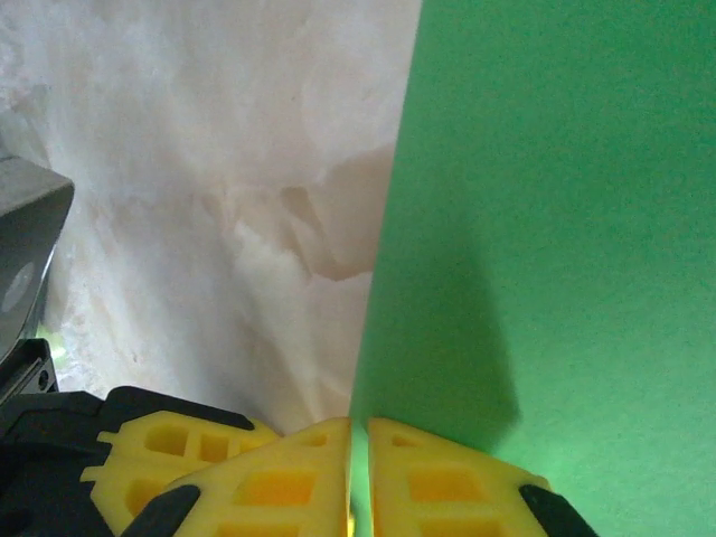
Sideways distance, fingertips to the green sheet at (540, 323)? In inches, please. right 1.1
